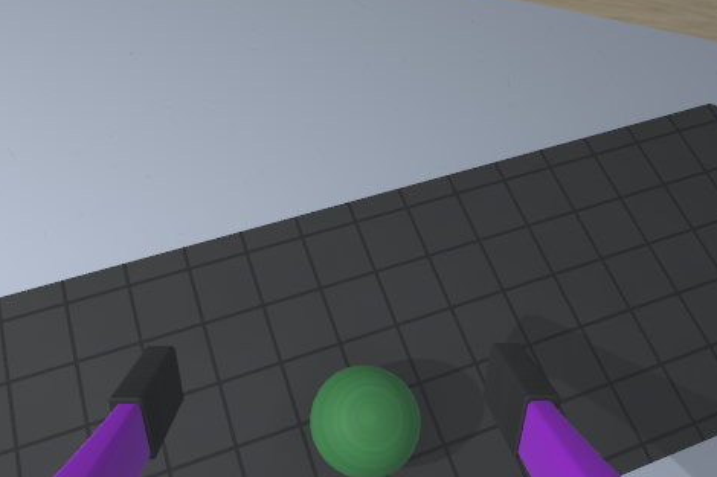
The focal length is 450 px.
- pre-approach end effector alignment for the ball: Right: 1.7 cm and down: 7.4 cm.
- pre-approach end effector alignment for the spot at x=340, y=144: Right: 0.8 cm and up: 3.8 cm.
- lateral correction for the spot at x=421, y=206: Right: 6.7 cm.
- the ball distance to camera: 21.9 cm.
